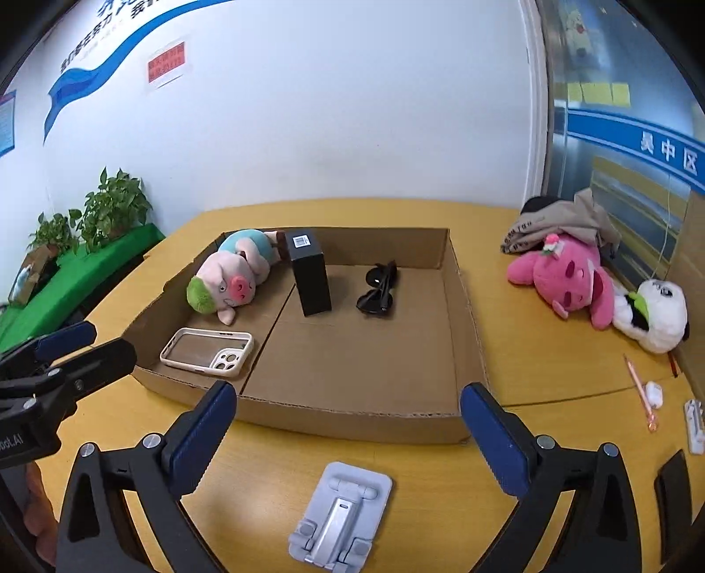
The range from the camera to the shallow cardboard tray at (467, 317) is 27.4 cm.
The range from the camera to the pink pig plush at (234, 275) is 37.4 cm.
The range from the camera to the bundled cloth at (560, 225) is 40.2 cm.
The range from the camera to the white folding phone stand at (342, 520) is 16.9 cm.
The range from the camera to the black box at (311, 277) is 36.4 cm.
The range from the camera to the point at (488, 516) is 16.5 cm.
